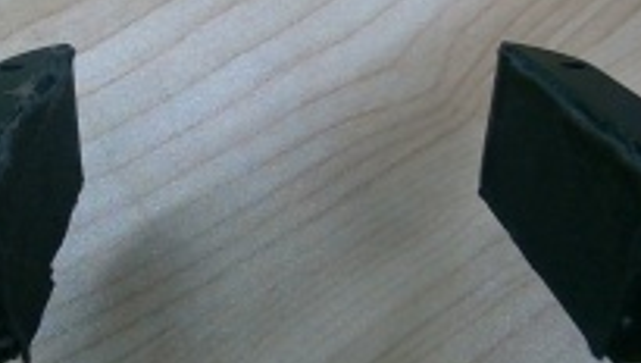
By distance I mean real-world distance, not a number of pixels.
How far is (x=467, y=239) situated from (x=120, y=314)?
0.059m

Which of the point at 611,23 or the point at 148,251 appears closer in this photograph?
the point at 148,251

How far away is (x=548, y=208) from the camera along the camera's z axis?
0.298 feet

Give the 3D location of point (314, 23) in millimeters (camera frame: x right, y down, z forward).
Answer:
(-1, -32, 136)

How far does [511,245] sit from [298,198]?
0.037m

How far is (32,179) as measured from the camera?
7.8 cm

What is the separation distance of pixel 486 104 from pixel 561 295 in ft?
0.166

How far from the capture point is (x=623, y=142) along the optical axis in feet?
0.254

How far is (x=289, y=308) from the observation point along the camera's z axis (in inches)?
4.45

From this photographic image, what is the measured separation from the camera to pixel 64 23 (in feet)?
0.429

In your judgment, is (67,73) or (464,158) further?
(464,158)

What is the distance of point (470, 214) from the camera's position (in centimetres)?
12.3

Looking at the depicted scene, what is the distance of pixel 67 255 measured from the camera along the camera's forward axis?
113mm

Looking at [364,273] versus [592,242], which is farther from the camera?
[364,273]

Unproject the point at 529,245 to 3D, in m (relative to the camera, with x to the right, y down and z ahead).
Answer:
(0.027, 0.008, 0.096)

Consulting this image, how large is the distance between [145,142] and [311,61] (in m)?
0.036

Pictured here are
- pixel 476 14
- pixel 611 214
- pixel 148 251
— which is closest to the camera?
pixel 611 214

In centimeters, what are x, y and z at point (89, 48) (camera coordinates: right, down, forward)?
(-4.6, -2.6, 12.9)

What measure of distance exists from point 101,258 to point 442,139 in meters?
0.064

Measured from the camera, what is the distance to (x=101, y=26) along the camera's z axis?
131mm

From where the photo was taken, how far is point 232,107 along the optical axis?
0.415ft

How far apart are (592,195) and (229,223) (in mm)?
59

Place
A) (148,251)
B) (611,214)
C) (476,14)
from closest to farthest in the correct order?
(611,214) → (148,251) → (476,14)
